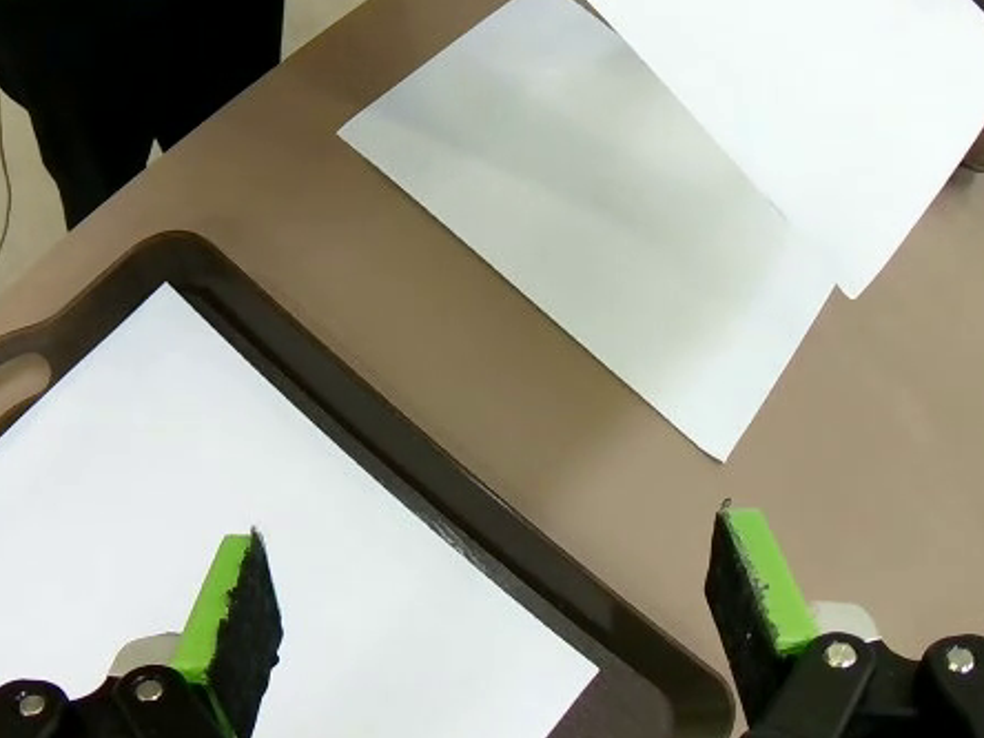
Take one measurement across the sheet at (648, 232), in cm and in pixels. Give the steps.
Real span ≈ 29.4 cm
Endpoints: (443, 54), (791, 356)
Apparent span = √((791 - 443)² + (356 - 54)²) = 461 px
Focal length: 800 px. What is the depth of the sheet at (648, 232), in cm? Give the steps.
Depth = focal length · real span / apparent span = 800 · 29.4 / 461 = 51.0 cm
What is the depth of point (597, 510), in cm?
40.5
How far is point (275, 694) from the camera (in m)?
0.33
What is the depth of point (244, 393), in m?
0.39
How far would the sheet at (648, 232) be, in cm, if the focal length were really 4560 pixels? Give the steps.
Depth = focal length · real span / apparent span = 4560 · 29.4 / 461 = 290.8 cm
